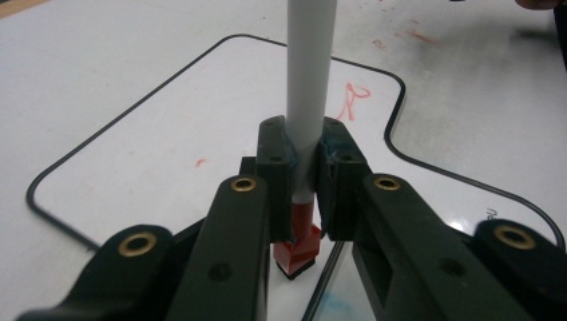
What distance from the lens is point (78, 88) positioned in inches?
8.48

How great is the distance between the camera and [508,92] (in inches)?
8.65

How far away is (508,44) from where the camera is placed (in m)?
0.269

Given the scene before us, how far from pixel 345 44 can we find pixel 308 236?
213 mm

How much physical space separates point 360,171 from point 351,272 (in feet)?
0.230

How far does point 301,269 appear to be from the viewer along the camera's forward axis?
12.5 centimetres

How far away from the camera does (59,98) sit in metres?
0.208

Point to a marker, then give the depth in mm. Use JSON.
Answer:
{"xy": [308, 100], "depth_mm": 84}

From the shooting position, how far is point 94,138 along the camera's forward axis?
0.178m

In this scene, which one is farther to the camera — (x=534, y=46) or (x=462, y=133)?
(x=534, y=46)

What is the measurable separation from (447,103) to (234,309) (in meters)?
0.219

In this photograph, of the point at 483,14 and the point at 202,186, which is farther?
the point at 483,14

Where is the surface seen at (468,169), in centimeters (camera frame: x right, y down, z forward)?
(10.9, 0.5, 16.9)

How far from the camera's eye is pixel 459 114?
0.202 metres

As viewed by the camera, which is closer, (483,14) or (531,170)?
(531,170)

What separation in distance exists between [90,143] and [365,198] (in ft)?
0.568

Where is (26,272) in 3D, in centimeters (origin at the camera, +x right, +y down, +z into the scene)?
(-11.4, 4.9, 12.7)

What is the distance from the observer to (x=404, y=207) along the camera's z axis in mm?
64
